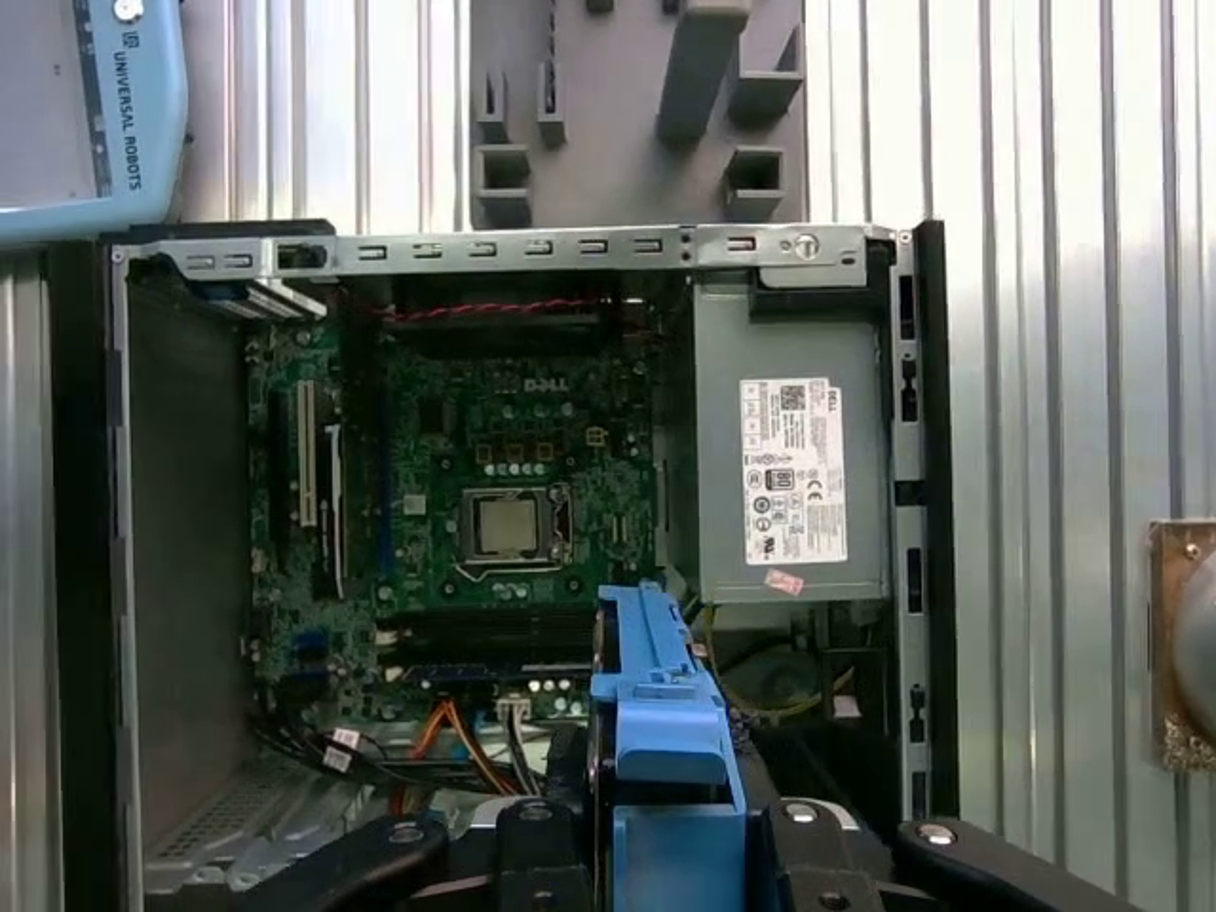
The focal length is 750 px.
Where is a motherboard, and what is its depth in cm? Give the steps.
Position in the image: (449, 498)
Endpoints: (250, 518), (655, 515)
Size in the image = √((655 − 250)² + (518 − 515)²) = 405 px
Real size ≈ 24.3 cm
Depth = focal length × real size ÷ size in the image = 750 × 24.3 ÷ 405 = 45.0 cm
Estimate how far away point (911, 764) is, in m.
0.305
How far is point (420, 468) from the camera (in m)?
0.452
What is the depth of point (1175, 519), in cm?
47.3
